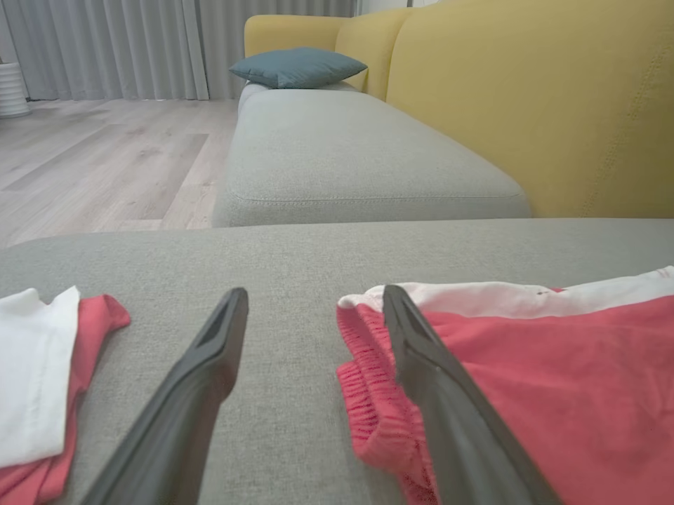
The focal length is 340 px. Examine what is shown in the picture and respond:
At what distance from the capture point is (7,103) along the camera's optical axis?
2.313 m

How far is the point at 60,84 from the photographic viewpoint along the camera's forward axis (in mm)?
2998

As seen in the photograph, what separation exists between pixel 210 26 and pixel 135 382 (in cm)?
371.4

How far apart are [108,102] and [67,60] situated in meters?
0.498

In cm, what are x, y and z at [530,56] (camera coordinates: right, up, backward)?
(37.5, 38.1, -69.3)

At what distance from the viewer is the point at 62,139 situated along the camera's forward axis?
1939 mm

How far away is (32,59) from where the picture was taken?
2861 mm

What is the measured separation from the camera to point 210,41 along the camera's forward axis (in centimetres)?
311.4

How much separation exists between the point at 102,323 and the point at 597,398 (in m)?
0.291

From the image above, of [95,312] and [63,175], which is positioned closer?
[95,312]

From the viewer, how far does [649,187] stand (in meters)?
0.568

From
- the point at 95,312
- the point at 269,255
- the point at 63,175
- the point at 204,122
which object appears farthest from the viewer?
the point at 204,122

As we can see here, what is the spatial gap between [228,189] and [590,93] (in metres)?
0.602

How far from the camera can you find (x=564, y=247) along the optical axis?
35.5 centimetres

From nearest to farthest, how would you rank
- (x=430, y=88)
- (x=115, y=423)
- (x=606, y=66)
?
(x=115, y=423) < (x=606, y=66) < (x=430, y=88)

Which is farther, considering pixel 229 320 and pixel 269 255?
pixel 269 255

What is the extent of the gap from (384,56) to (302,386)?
1.619m

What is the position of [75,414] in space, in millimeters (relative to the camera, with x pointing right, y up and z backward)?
(-137, -85, -164)

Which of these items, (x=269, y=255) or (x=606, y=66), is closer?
(x=269, y=255)

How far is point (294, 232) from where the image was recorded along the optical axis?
0.371m

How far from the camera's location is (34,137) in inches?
76.85

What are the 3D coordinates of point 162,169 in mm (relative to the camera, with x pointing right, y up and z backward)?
(-829, 397, -1585)

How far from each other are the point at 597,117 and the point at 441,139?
1.068 feet
